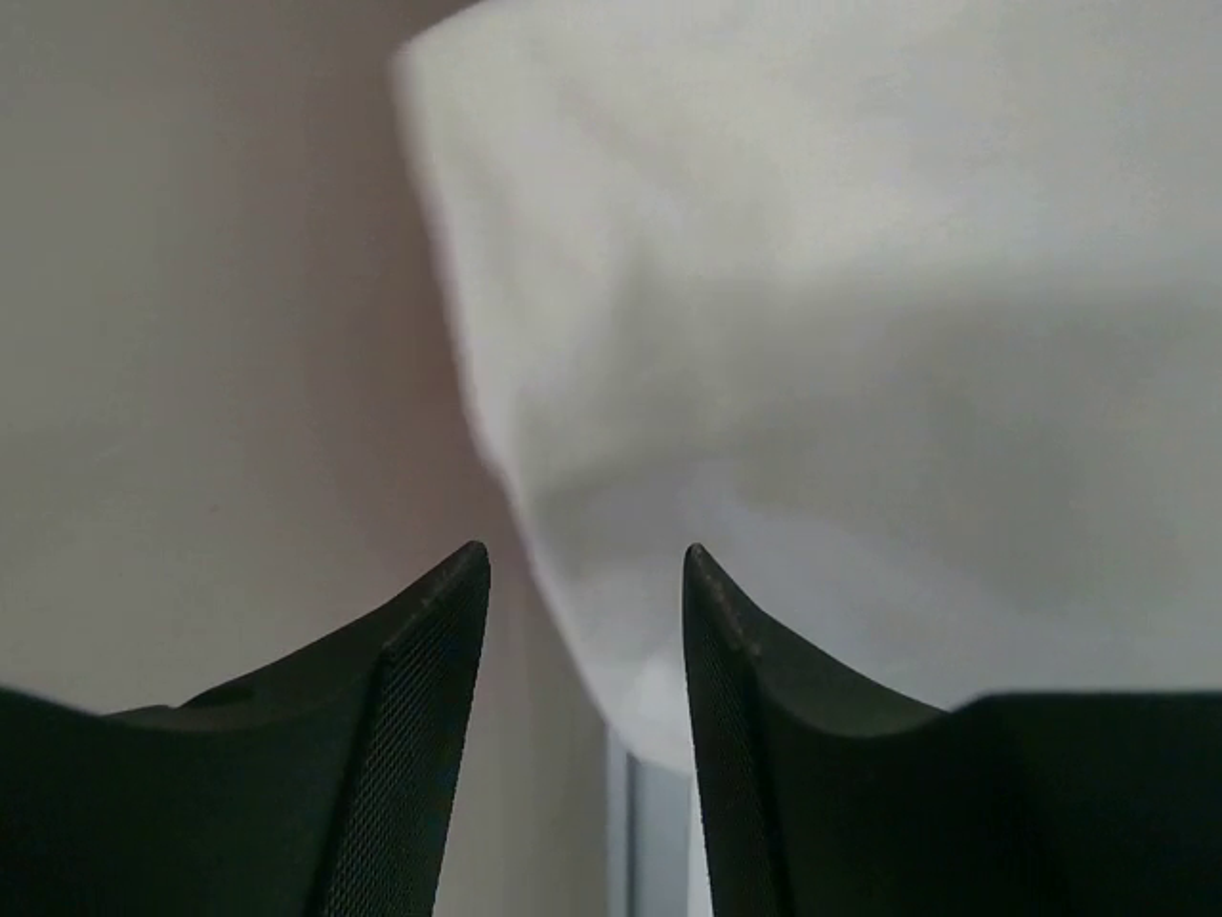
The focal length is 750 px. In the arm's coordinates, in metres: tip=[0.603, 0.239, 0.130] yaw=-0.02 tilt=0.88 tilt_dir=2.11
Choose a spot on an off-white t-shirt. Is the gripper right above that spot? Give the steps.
Off-white t-shirt: pixel (821, 325)
Where the gripper would land: (665, 515)
Offset right in the picture ≈ 0.035 m
Offset up in the picture ≈ 0.044 m
Picture right, in the arm's axes = (cos(yaw), sin(yaw)) = (cos(-0.02), sin(-0.02)) = (1.000, -0.020)
Picture up, in the arm's axes = (-sin(yaw), cos(yaw)) = (0.020, 1.000)
Move = offset right × picture right + offset up × picture up = 0.035 × (1.000, -0.020) + 0.044 × (0.020, 1.000) = (0.036, 0.043) m
New position = tip + move = (0.603, 0.239) + (0.036, 0.043) = (0.639, 0.282) m
Distance to move = √(0.036² + 0.043²) = 0.056 m
Lined up (within 0.02 m)? 0.056 ≥ 0.02, so no
